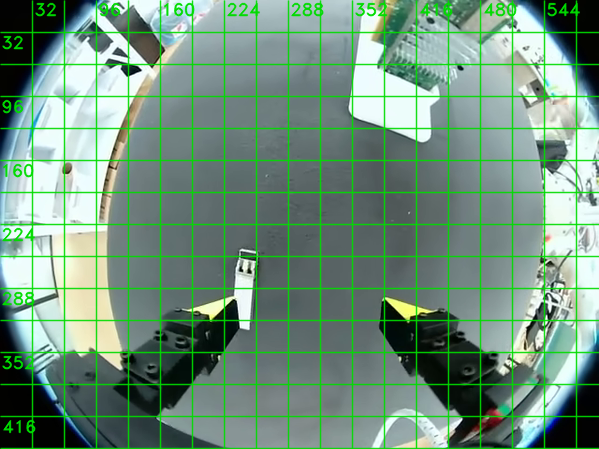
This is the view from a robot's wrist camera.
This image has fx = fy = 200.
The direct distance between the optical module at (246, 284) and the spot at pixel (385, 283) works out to 0.110 m.
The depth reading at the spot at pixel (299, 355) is 0.148 m.
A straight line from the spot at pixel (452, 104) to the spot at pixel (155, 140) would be 0.326 m long.
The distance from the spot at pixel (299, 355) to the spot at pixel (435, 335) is 0.126 m.
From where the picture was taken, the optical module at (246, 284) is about 0.137 m away.
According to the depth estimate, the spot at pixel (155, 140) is 0.133 m from the camera.
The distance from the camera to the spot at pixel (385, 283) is 0.150 m.
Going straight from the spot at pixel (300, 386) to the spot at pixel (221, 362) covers 0.081 m.
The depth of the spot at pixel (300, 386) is 0.149 m.
